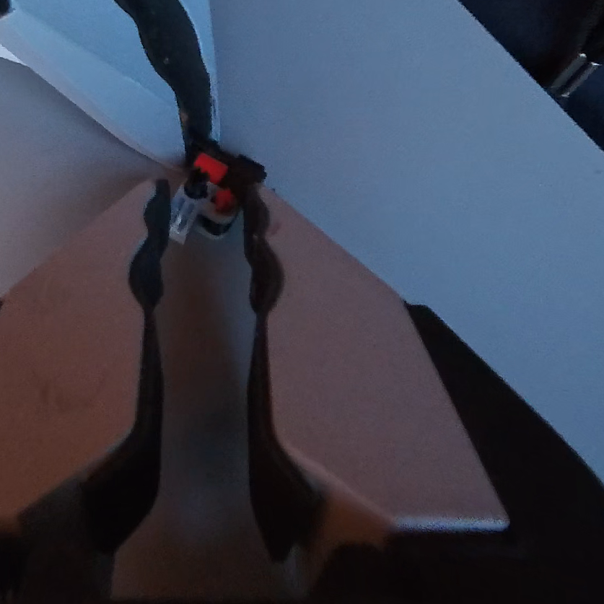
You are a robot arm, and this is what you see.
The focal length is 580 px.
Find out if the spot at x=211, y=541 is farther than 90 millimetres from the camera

Yes

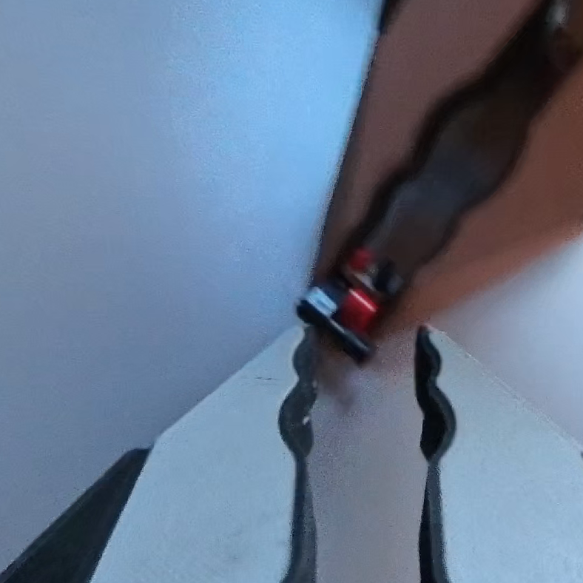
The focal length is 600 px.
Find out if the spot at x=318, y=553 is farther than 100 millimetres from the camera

Yes

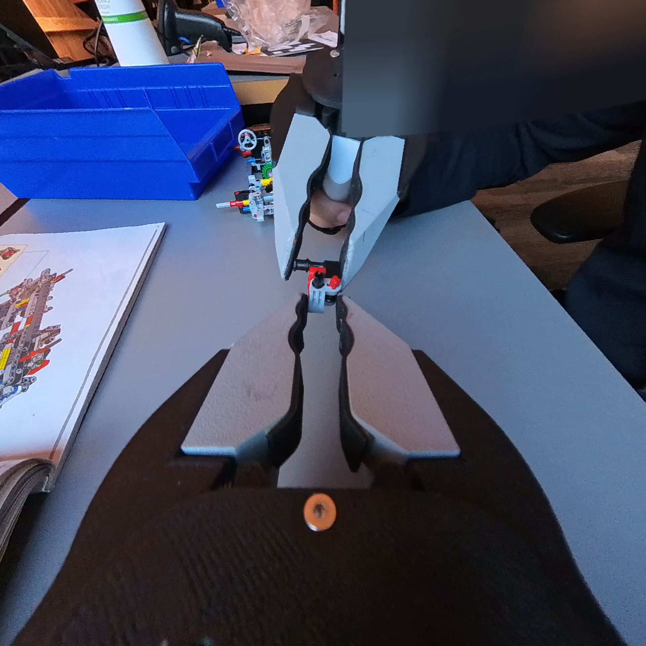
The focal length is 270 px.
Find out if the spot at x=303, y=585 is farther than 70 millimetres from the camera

No

